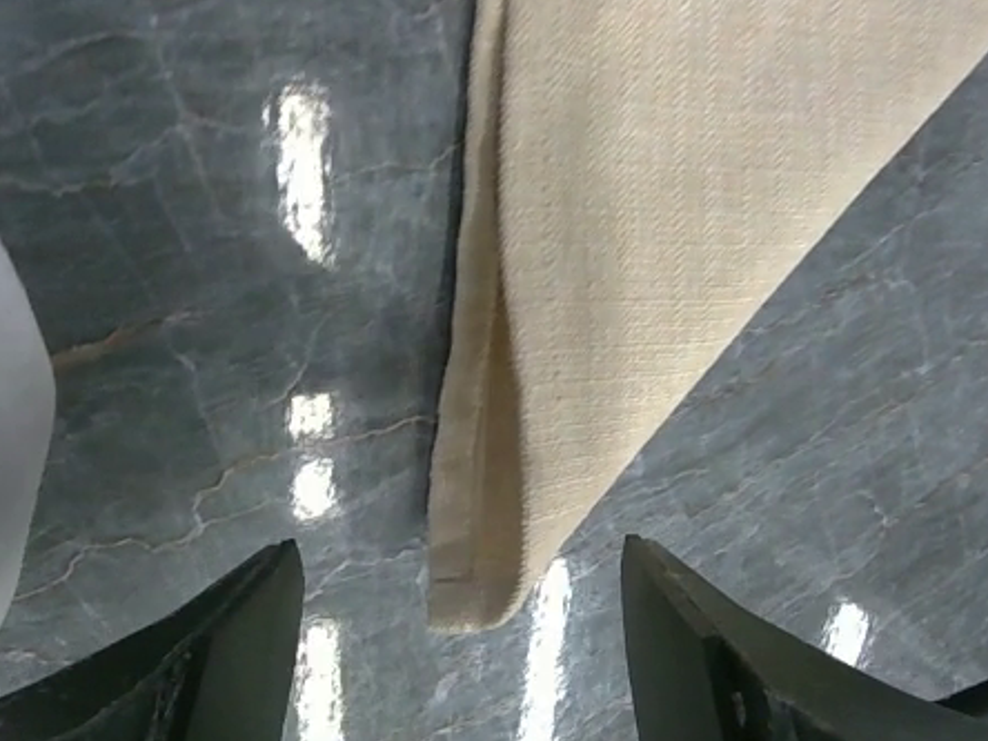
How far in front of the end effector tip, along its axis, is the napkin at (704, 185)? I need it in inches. 2.9 in.
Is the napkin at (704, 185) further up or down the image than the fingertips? In the image, the napkin at (704, 185) appears further up.
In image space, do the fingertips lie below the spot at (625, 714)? No.
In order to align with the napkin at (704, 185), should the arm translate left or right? Right, I think.
